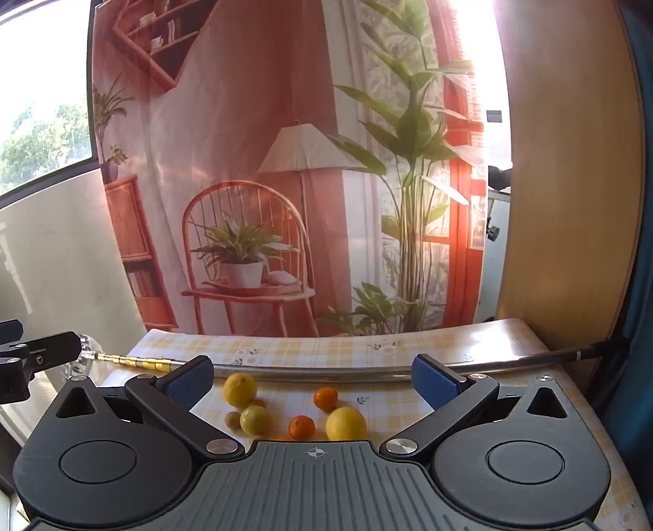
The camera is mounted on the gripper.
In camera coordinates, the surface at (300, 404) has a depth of 471 millimetres.
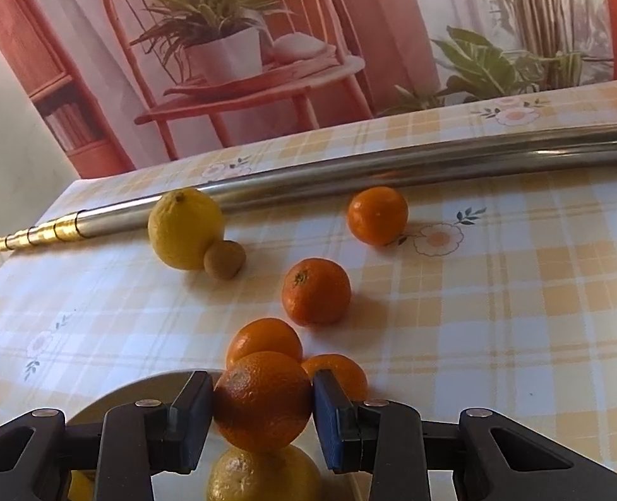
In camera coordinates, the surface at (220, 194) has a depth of 380 millimetres.
